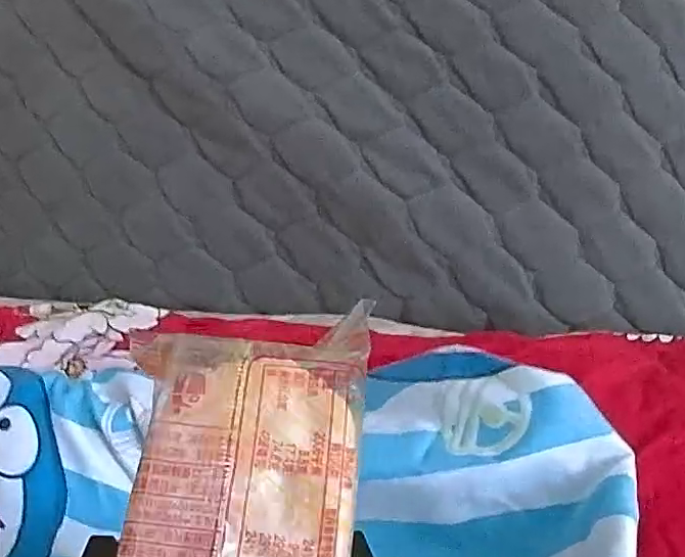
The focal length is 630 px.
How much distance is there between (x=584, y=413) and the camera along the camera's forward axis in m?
0.22

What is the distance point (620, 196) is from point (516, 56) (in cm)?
12.6

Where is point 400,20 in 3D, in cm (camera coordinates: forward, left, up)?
(43.6, -4.8, 19.1)

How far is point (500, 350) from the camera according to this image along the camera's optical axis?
0.38 m

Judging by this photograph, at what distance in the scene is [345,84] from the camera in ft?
1.48

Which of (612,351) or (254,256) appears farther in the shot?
(254,256)

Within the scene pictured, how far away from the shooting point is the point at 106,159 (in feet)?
1.58

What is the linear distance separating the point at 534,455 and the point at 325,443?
0.450ft

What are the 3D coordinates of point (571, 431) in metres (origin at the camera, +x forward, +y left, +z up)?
(0.215, -0.085, -0.052)

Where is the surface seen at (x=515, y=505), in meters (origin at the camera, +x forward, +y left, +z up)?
(0.216, -0.066, -0.080)

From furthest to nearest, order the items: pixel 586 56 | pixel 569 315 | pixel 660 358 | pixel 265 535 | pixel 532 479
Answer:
pixel 569 315 → pixel 586 56 → pixel 660 358 → pixel 532 479 → pixel 265 535

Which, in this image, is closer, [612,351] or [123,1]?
[612,351]

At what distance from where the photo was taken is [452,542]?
0.22 meters

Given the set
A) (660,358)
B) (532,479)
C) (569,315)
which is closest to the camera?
(532,479)

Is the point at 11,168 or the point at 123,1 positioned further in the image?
the point at 11,168

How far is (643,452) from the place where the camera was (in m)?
0.27

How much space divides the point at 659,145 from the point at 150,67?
0.39 m

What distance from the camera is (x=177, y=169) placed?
0.48 metres

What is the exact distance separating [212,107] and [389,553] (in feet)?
1.17

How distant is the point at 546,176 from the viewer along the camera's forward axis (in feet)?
1.47

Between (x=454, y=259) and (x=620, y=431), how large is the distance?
204 millimetres

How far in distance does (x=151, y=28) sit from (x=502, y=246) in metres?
0.31

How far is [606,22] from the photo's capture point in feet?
1.36
